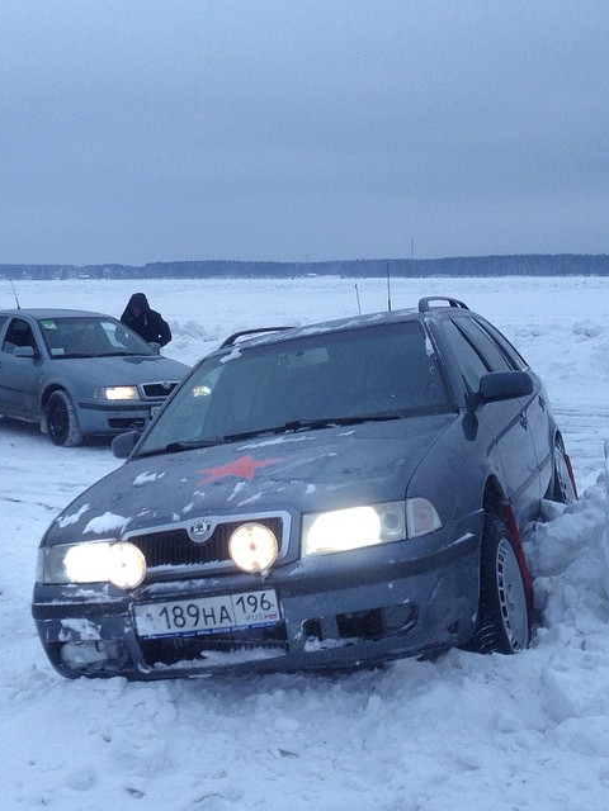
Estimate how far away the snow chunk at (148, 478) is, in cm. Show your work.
Edge pixels: (133, 481), (165, 473)
Actual span ≈ 13.9 cm
Span in pixels = √((165 − 133)² + (481 − 473)²) = 33 px
Focal length ≈ 970 px
Distance from the camera = focal length × actual span / span in pixels = 970 × 13.9 / 33 = 408.6 cm
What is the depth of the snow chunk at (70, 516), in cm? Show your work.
Edge pixels: (57, 522), (89, 505)
Actual span ≈ 14.7 cm
Span in pixels = √((89 − 57)² + (522 − 505)²) = 36 px
Distance from the camera = focal length × actual span / span in pixels = 970 × 14.7 / 36 = 396.1 cm
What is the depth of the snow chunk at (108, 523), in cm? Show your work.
Edge pixels: (85, 526), (128, 521)
Actual span ≈ 16.4 cm
Span in pixels = √((128 − 85)² + (526 − 521)²) = 43 px
Distance from the camera = focal length × actual span / span in pixels = 970 × 16.4 / 43 = 370.0 cm
